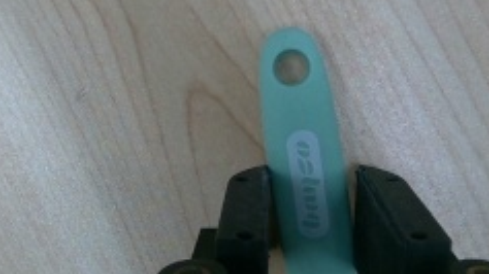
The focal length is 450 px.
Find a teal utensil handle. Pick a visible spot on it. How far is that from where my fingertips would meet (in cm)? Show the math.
Where the fingertips would meet: at (311, 200), depth ≈ 11.2 cm
Teal utensil handle: at (294, 104), depth ≈ 10.4 cm
Forward = object depth - fingertip depth = 10.4 - 11.2 = -0.8 cm
Right of the fingertips ≈ -0.5 cm
Down from the fingertips ≈ -2.3 cm
Distance = sqrt(forward^2 + right^2 + down^2) = sqrt((-0.8)^2 + (-0.5)^2 + (-2.3)^2) = 2.5 cm
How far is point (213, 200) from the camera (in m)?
0.112
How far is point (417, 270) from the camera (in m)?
0.070
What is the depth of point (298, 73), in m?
0.105
